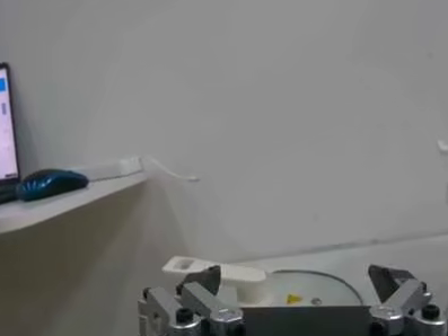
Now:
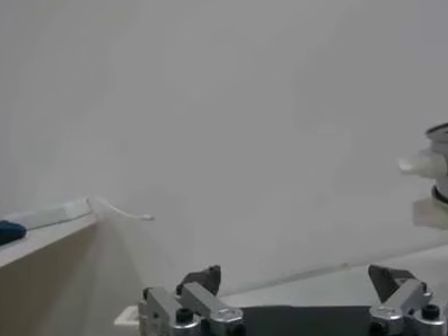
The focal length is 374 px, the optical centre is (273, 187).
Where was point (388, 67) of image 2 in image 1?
[438, 48]
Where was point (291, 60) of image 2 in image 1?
[341, 36]
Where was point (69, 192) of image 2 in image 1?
[123, 150]
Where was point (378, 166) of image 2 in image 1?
[418, 147]
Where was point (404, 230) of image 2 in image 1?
[437, 212]
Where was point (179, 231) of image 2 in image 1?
[221, 194]
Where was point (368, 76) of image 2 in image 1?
[416, 56]
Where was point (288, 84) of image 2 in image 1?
[336, 59]
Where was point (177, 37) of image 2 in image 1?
[232, 8]
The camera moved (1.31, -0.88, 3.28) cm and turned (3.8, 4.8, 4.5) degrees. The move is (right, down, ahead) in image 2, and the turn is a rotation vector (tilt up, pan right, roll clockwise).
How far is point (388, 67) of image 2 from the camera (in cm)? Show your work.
Same point in image 1: (438, 48)
Lens distortion: small
With the camera's turn undone = (438, 48) rotated by (-3.8, -4.8, -4.5) degrees = (389, 69)
Shift in y = 69 - 67 = 2 px, too small to triangulate
Depth by eye ≈ 65.0 cm
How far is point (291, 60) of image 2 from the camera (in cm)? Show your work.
Same point in image 1: (341, 36)
Lens distortion: small
With the camera's turn undone = (341, 36) rotated by (-3.8, -4.8, -4.5) degrees = (297, 62)
Shift in x = 297 - 291 = 6 px, too small to triangulate
Depth by eye ≈ 64.7 cm
